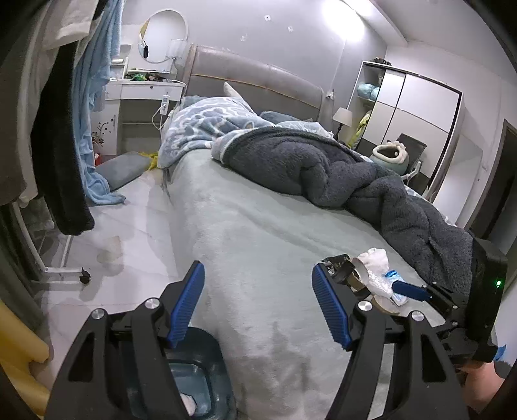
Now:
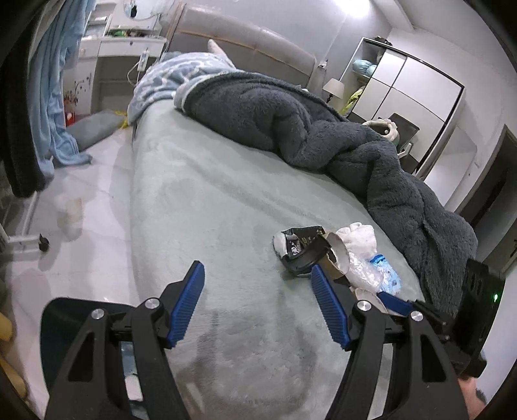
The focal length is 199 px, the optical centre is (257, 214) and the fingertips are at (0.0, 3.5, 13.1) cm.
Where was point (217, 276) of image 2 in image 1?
[278, 297]
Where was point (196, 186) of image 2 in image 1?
[252, 231]
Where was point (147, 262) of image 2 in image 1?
[222, 292]
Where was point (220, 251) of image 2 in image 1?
[282, 277]
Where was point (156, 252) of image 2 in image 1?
[230, 282]
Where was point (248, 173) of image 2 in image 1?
[287, 217]
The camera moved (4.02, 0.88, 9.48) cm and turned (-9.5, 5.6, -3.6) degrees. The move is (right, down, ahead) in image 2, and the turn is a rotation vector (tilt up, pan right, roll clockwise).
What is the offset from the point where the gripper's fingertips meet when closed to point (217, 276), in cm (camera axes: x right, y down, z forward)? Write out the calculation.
In image 1: (278, 297)
Lens distortion: too large to triangulate
Depth ≈ 17.8 cm
Right of the camera ≈ -3.7 cm
Down from the camera ≈ 5.8 cm
Offset = (right, down, depth) − fingertips = (-3.7, 5.8, 17.8) − (0.0, 3.5, 13.1) = (-3.7, 2.3, 4.7) cm
Would the fingertips close on that exact spot? no
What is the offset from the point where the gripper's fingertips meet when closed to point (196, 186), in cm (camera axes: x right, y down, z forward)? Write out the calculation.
In image 1: (252, 231)
Lens distortion: too large to triangulate
Depth ≈ 26.2 cm
Right of the camera ≈ -8.3 cm
Down from the camera ≈ -3.8 cm
Offset = (right, down, depth) − fingertips = (-8.3, -3.8, 26.2) − (0.0, 3.5, 13.1) = (-8.3, -7.3, 13.1) cm
Would the fingertips close on that exact spot? no
